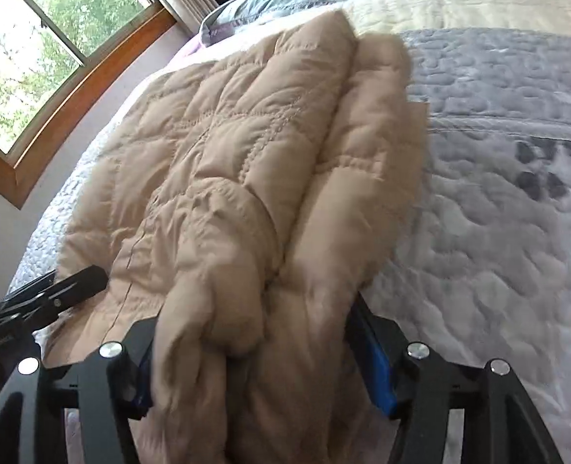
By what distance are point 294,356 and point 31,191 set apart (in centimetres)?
146.1

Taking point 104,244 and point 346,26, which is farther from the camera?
point 104,244

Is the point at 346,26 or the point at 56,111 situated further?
the point at 56,111

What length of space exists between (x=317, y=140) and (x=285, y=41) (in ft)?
0.283

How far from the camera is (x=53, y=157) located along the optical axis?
105.4 centimetres

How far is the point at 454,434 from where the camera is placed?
9.6 cm

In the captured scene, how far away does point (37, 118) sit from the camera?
3.219 feet

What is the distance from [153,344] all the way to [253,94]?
12.9 cm

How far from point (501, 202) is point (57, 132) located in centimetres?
156.4

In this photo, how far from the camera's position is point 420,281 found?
143mm

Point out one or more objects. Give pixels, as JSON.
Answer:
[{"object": "window", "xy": [10, 45]}]

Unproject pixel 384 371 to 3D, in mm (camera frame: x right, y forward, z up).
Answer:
(28, 73, -39)

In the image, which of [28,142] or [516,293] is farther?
[28,142]

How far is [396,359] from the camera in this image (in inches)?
2.96

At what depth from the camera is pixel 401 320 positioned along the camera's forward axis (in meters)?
0.138

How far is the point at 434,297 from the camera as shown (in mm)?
135

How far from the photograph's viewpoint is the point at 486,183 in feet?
0.483

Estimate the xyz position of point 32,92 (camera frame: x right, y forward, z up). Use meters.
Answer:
(-1.239, 0.961, 0.685)
